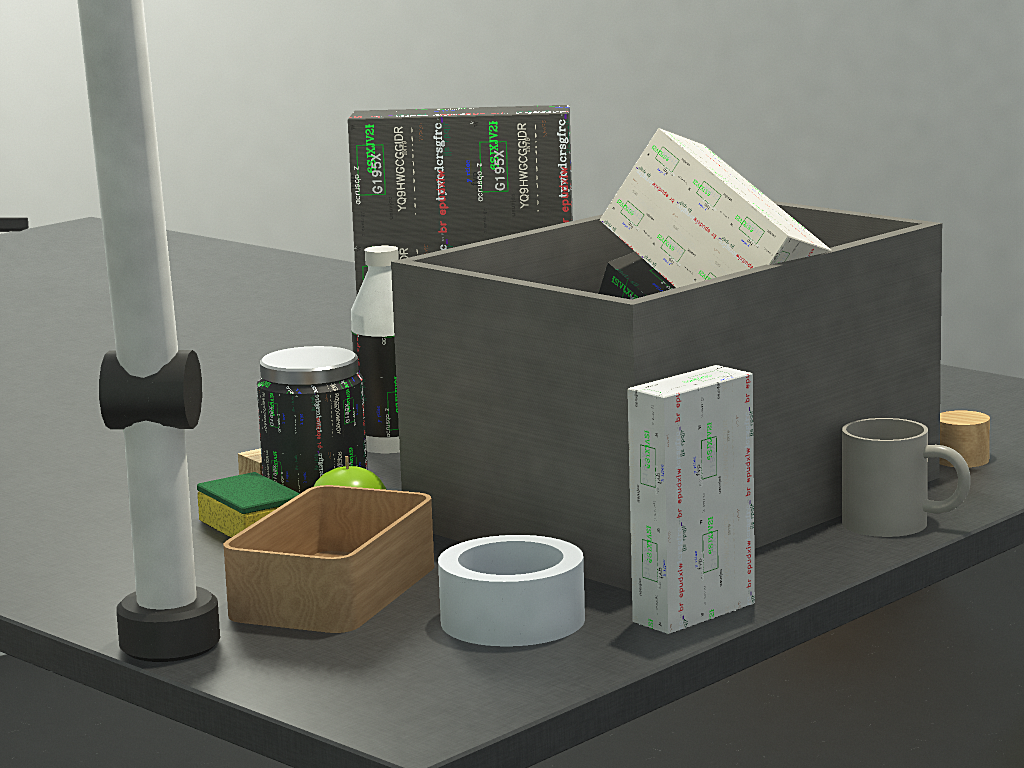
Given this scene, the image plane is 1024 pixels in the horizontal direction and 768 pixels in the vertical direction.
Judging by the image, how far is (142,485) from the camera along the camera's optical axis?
5.465 ft

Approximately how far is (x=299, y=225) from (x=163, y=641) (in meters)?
2.824

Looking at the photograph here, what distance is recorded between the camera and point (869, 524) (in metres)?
1.900

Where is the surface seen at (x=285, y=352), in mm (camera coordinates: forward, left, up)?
(2036, 192, 27)

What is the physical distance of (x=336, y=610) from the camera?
1.725 m

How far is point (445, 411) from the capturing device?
1904 millimetres

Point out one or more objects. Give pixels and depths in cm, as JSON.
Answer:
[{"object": "jar", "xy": [310, 414], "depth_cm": 198.3}, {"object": "mug", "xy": [892, 477], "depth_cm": 188.5}]

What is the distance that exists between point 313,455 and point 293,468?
0.068 ft

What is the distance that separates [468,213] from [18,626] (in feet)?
2.093

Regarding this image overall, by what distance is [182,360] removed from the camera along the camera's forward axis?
1.647 m

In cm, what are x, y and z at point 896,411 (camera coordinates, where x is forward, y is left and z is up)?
(198.7, -31.7, -2.3)

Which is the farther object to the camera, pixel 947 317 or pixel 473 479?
pixel 947 317

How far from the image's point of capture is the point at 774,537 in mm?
1896

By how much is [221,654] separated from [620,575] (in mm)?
308

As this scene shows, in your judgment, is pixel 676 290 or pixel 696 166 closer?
pixel 676 290

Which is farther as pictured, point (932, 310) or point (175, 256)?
point (175, 256)

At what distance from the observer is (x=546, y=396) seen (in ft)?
5.964

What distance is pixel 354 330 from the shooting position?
216.4 cm
